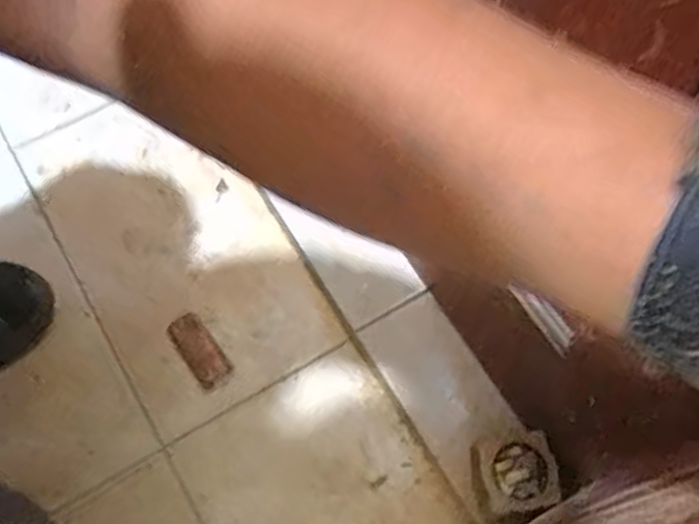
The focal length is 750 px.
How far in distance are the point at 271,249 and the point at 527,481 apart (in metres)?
0.363

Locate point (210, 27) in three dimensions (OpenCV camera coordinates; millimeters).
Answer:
(-40, -68, 216)

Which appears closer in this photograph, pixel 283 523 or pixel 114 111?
pixel 283 523

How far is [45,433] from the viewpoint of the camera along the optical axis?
0.725m

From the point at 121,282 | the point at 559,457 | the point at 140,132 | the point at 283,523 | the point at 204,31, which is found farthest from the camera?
the point at 140,132

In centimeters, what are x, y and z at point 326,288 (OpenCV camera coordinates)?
(-2.4, 2.8, 79.0)

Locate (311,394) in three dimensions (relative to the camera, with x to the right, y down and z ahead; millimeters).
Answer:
(-39, 134, 761)

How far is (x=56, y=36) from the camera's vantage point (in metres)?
0.252

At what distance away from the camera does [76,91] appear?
35.87 inches

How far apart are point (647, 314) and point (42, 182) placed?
0.832m

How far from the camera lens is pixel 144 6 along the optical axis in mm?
226

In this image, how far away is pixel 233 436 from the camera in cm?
74.5

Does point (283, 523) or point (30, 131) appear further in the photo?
point (30, 131)

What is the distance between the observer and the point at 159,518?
706 millimetres

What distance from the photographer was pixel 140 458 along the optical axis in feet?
2.390

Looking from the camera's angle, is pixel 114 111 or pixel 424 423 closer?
pixel 424 423

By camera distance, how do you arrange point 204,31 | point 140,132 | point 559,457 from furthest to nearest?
point 140,132 → point 559,457 → point 204,31

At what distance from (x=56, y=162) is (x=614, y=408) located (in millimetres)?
676

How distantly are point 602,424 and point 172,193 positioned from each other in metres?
0.521

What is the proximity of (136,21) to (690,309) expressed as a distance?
0.174 m

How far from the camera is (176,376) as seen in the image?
0.770 meters

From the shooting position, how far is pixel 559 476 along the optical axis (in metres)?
0.642

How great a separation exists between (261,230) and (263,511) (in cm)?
30.3
